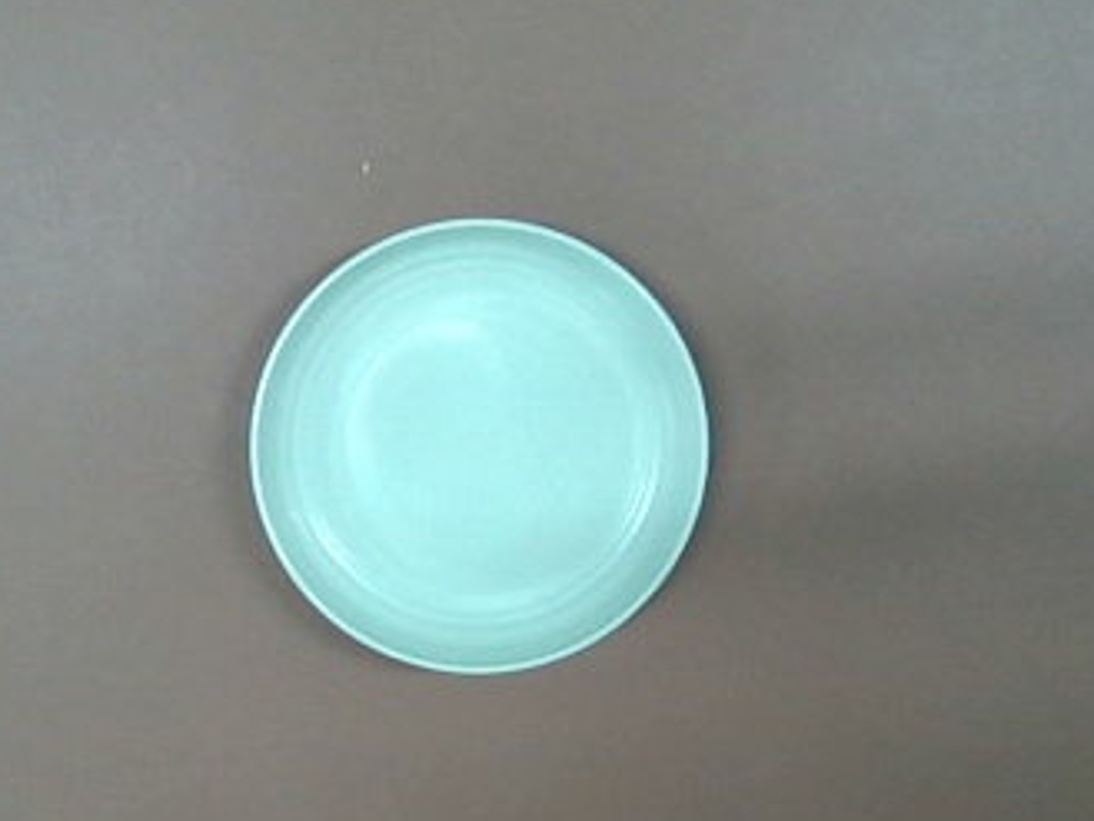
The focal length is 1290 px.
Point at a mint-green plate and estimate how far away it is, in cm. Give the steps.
Pixel: (477, 420)
Edges: (251, 447), (706, 447)
Size in pixels = 706 - 251 = 455 px
Real size ~ 18.7 cm
Distance = focal length * real size / size in pixels = 1290 * 18.7 / 455 = 53.0 cm
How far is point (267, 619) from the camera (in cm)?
56.0
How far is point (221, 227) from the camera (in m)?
0.53
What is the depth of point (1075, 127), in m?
0.51
